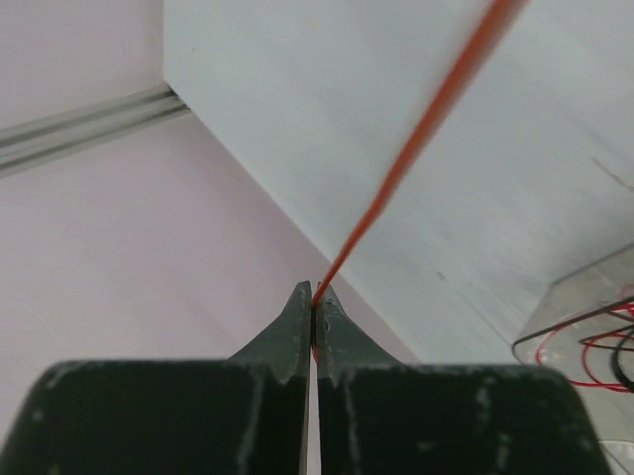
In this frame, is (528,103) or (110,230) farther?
(110,230)

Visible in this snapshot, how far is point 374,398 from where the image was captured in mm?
32

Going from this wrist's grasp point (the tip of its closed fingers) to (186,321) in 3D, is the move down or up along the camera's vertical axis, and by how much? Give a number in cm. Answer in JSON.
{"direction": "down", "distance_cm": 6.0}

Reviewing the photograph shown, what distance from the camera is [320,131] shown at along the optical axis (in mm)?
320

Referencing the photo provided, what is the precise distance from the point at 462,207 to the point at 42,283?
1.194ft

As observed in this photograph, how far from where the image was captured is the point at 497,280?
270mm

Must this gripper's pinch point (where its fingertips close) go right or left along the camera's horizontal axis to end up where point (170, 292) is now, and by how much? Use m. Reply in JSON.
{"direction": "left", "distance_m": 0.146}

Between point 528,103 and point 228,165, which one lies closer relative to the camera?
point 528,103

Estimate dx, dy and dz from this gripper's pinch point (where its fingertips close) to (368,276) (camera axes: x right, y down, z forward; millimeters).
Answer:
(47, 17, 222)

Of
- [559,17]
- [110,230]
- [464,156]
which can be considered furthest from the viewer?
[110,230]

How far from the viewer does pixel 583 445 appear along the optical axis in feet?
0.098

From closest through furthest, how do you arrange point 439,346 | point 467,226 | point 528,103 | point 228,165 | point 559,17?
point 559,17 → point 528,103 → point 467,226 → point 439,346 → point 228,165

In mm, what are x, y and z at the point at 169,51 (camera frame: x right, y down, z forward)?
(-164, -205, 417)

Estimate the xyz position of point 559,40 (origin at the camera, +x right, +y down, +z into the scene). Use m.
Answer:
(0.112, -0.094, 0.180)

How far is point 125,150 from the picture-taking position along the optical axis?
1.442 feet

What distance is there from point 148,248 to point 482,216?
0.318 m

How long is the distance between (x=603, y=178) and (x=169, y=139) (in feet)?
1.427

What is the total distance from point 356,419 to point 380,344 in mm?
402

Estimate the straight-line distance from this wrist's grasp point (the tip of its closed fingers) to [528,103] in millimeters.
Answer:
153

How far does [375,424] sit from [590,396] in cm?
30.7

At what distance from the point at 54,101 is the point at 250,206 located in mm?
225

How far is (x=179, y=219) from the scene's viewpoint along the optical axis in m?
0.422

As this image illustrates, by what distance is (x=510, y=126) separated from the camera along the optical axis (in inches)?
8.44

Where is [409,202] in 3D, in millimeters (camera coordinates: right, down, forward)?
(67, -29, 291)

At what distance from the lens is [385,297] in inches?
14.52

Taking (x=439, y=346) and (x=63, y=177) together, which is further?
(x=63, y=177)

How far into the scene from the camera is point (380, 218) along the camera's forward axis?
32.1 cm
